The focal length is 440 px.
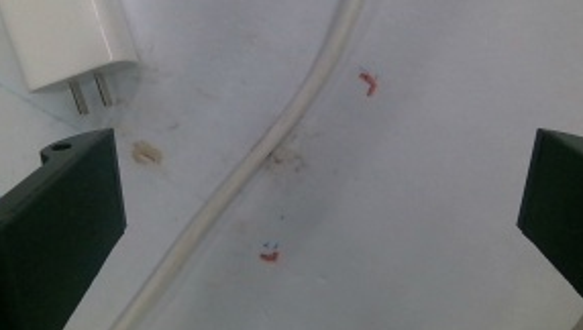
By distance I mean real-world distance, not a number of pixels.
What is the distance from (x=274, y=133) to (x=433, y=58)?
8.0 cm

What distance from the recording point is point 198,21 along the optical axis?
0.205 meters

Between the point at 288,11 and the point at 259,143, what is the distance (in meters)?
0.063

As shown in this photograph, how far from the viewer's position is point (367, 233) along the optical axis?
21.6 centimetres

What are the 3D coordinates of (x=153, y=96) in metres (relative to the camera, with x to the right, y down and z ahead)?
(-0.067, -0.033, 0.212)

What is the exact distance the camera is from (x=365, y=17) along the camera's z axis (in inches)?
7.83

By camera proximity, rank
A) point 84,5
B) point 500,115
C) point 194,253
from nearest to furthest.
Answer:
point 84,5
point 500,115
point 194,253

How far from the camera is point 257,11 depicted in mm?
202

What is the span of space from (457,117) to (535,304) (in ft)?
0.324

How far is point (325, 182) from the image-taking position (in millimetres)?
214

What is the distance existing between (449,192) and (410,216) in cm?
2.1

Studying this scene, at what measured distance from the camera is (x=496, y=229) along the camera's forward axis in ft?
0.695

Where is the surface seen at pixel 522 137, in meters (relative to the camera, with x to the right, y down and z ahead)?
(0.106, -0.013, 0.204)

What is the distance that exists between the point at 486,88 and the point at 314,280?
12.2 centimetres

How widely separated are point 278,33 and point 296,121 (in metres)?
0.042

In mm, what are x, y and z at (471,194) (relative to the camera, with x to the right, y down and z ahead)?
(84, 14, 210)

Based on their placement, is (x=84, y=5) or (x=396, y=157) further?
(x=396, y=157)

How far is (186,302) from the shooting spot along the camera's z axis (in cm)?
23.0

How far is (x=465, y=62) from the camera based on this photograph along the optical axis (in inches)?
7.86

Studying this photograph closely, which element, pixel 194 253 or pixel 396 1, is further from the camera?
pixel 194 253

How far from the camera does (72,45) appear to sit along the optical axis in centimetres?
18.2

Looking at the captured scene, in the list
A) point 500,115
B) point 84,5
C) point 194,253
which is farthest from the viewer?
point 194,253

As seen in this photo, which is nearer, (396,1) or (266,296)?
(396,1)
